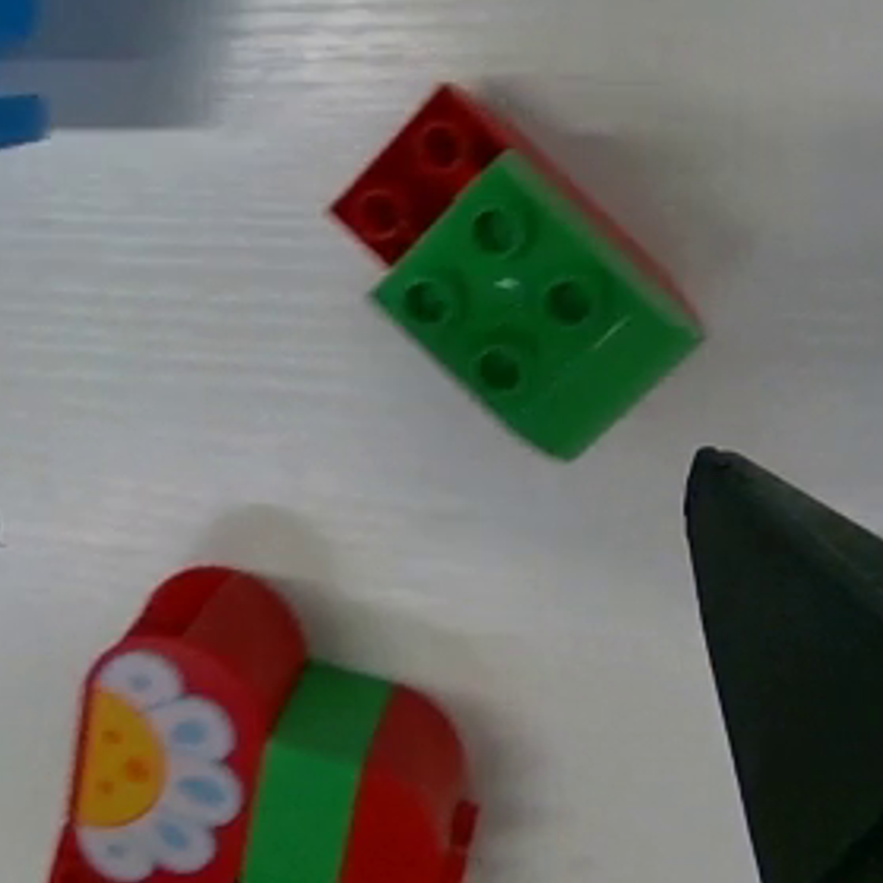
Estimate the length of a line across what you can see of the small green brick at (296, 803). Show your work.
True span ≈ 1.8 cm
Edge pixels: (257, 792), (348, 818)
Apparent span = √((348 - 257)² + (818 - 792)²) = 95 px
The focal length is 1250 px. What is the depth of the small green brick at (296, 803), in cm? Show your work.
Depth = focal length × true span / apparent span = 1250 × 1.8 / 95 = 23.7 cm
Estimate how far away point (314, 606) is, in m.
0.26
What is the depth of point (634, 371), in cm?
20.1
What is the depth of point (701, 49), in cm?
21.9
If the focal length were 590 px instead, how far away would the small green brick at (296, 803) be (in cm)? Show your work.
Depth = focal length × true span / apparent span = 590 × 1.8 / 95 = 11.2 cm
